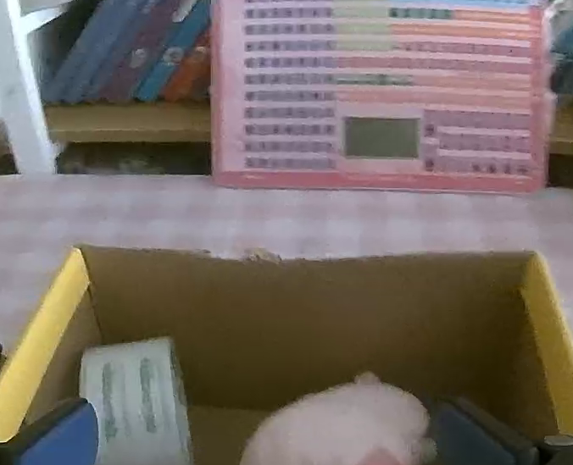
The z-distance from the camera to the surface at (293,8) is 22.4 inches.
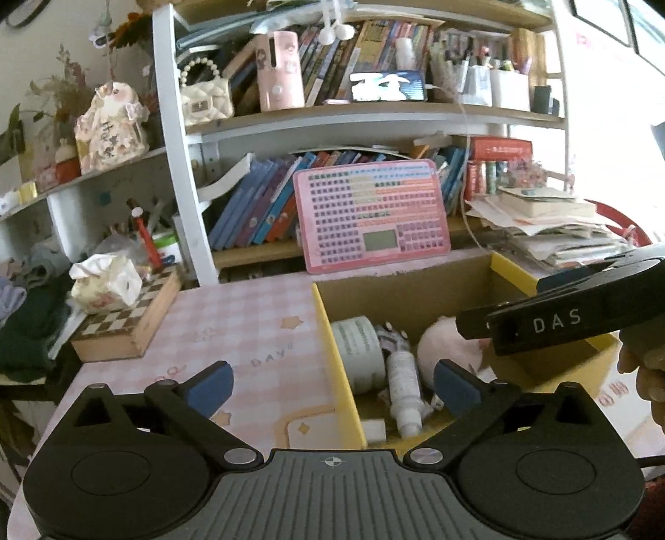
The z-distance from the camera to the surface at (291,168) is 26.0 inches.
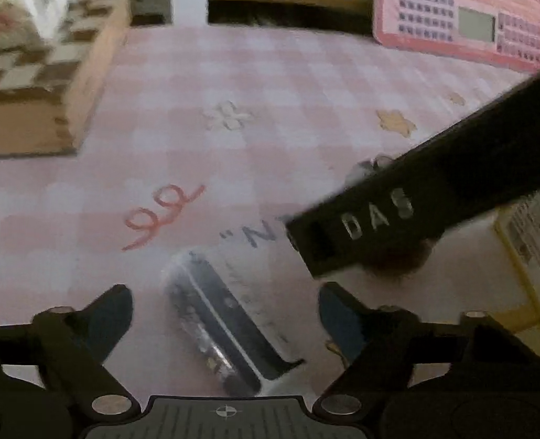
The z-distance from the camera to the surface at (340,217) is 3.7 inches.
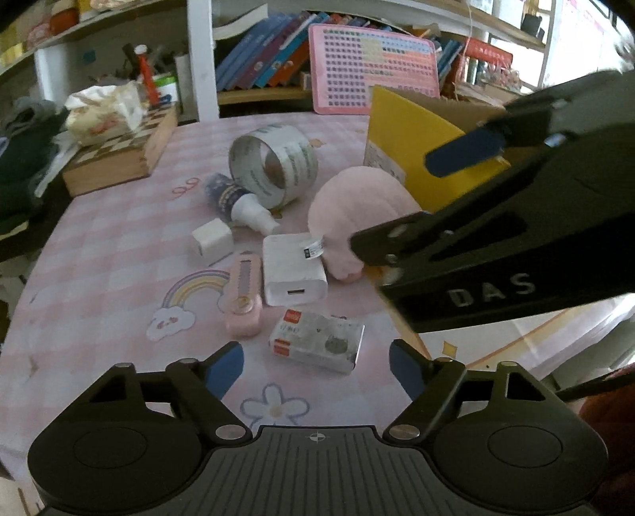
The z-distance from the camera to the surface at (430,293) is 2.5 inches.
